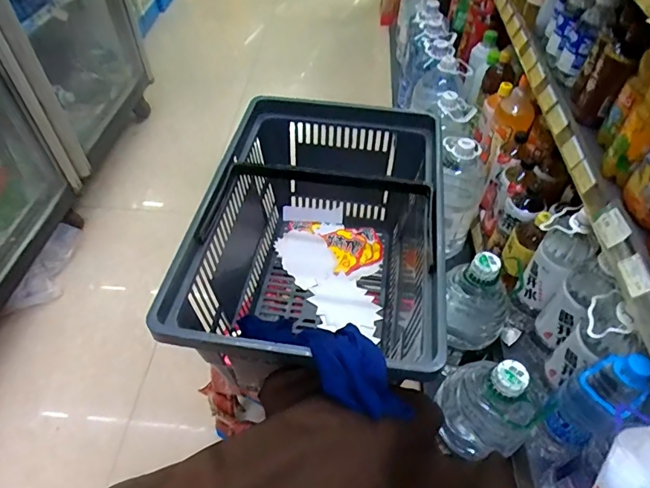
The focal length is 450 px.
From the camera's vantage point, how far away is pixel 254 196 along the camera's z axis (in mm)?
780

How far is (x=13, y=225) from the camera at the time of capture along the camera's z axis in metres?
1.08

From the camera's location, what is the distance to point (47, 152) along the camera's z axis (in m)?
1.08

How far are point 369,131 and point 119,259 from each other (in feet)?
2.54

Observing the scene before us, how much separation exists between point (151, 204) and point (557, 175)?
126.8 centimetres

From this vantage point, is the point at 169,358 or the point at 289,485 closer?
the point at 289,485

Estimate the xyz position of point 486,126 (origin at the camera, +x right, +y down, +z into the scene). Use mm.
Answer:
(428, -312, 1180)

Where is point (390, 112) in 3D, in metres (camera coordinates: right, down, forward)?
(0.109, -0.221, 0.750)

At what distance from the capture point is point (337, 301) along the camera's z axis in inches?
30.69

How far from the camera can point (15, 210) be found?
42.65 inches

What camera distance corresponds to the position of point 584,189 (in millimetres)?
748

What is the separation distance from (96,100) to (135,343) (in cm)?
99.0

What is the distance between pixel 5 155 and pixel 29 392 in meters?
0.53

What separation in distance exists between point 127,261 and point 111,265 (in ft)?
0.13

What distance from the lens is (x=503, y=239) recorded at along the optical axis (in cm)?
100.8

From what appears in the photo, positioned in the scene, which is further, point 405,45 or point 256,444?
point 405,45

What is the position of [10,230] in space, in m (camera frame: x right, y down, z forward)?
(-0.765, -0.033, 1.085)

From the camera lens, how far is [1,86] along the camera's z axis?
0.93 meters

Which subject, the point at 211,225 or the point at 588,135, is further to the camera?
the point at 588,135

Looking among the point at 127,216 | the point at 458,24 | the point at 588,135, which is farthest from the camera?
the point at 458,24

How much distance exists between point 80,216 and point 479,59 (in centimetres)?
119.6

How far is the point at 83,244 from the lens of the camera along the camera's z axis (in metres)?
1.18

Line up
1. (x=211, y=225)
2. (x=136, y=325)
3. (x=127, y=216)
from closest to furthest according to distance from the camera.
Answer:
(x=211, y=225)
(x=136, y=325)
(x=127, y=216)
